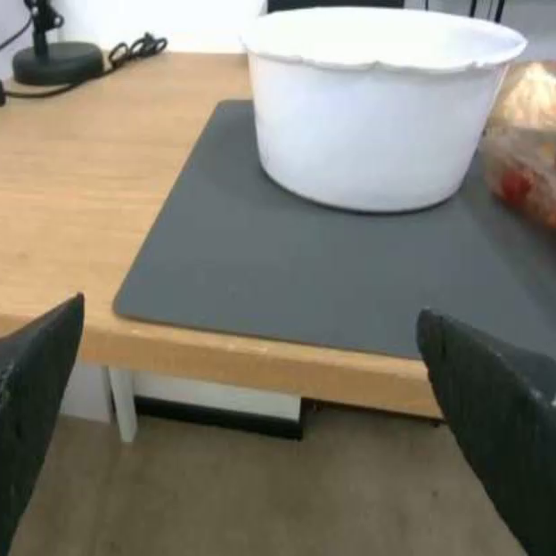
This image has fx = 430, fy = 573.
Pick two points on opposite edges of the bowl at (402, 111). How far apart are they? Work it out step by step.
Real size ≈ 18.0 cm
Edge pixels: (254, 103), (487, 116)
Size in pixels = √((487 - 254)² + (116 - 103)²) = 233 px
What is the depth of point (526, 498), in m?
0.085
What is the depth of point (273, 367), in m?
0.256
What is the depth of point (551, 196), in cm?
31.2
